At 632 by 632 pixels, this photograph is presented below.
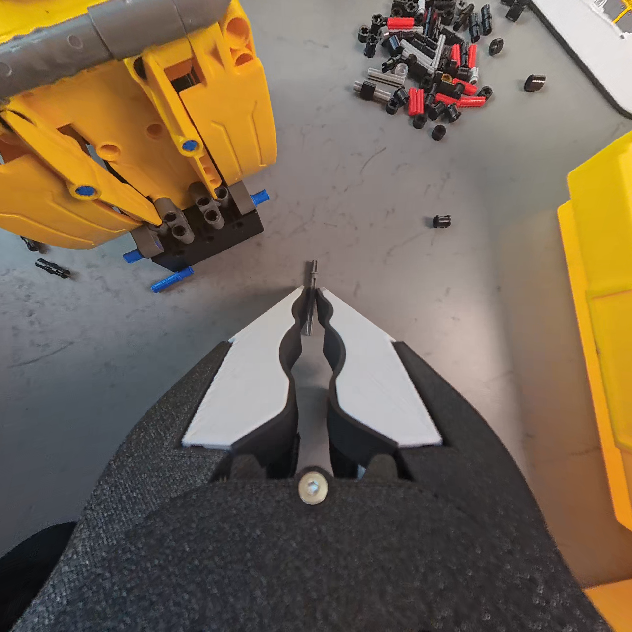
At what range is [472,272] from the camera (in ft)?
0.53

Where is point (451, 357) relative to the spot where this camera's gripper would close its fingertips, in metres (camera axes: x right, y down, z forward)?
(0.080, 0.039, 0.004)

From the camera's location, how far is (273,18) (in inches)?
6.57

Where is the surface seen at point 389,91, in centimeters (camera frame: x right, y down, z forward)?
(4.6, -14.2, 16.7)

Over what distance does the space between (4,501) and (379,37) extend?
0.34 meters

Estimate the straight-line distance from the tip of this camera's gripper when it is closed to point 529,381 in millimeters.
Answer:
138

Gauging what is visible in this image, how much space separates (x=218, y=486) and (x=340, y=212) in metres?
0.15

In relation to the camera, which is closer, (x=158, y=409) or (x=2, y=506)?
(x=158, y=409)

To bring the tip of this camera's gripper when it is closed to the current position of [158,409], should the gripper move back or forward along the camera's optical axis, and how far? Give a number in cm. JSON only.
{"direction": "back", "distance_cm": 8.2}

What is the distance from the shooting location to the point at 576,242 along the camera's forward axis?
0.15m

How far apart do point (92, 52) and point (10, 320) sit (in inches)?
6.39

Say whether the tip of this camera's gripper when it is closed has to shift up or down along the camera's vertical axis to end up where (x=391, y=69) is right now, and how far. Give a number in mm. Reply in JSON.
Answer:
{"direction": "up", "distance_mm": 138}

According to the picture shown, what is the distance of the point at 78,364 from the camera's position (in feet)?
0.48

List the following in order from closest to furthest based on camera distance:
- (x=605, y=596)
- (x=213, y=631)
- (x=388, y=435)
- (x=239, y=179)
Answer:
(x=213, y=631) → (x=388, y=435) → (x=239, y=179) → (x=605, y=596)

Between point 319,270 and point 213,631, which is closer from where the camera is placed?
point 213,631

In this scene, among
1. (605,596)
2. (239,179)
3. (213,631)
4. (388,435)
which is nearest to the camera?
(213,631)

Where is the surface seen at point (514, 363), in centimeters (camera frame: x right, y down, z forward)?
(11.8, 2.9, 15.8)

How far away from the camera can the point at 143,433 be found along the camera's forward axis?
2.56 inches

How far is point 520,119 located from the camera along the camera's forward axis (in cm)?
17.0

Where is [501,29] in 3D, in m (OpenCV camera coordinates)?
(0.122, -0.188, 0.174)

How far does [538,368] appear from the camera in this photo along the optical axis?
158 mm

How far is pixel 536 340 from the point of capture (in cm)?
16.0

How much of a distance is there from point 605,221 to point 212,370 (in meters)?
0.18

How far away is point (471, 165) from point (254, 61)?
0.492ft

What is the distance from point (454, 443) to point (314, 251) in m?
0.12

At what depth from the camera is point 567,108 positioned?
17.2cm

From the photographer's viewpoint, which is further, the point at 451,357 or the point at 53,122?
the point at 451,357
